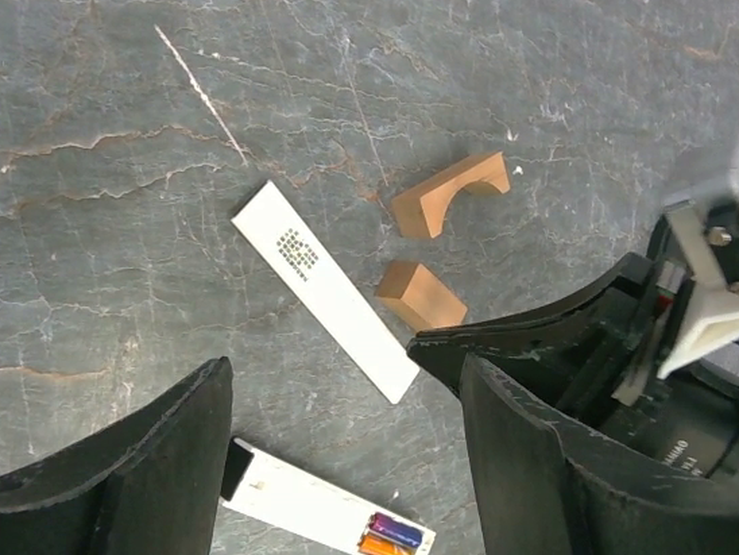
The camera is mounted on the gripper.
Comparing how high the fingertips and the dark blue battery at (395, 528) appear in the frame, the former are higher.
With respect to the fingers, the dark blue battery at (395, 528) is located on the right.
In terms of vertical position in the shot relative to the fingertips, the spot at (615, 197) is further up.
